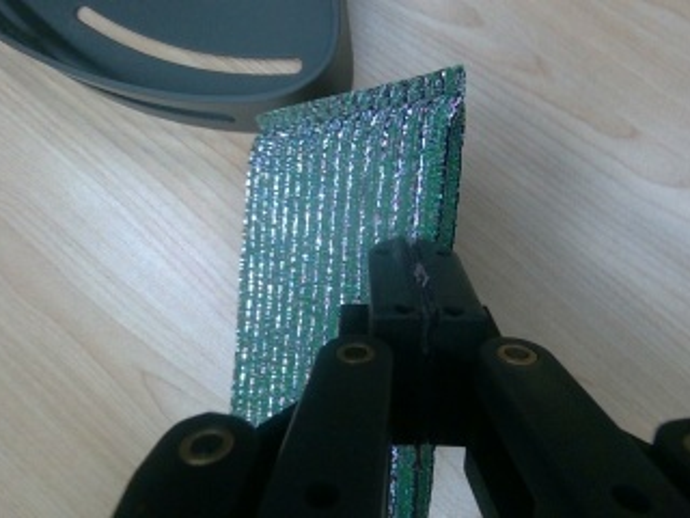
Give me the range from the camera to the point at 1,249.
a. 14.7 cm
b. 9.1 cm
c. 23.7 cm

c

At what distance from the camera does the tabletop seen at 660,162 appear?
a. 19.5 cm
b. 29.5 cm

a

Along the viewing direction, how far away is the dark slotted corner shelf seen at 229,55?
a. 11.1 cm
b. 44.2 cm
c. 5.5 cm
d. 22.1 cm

d

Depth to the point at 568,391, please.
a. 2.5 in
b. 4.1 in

a

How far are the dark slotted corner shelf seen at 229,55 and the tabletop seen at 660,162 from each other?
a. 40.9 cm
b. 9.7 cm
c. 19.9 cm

c

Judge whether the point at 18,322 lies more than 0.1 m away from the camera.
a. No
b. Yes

b

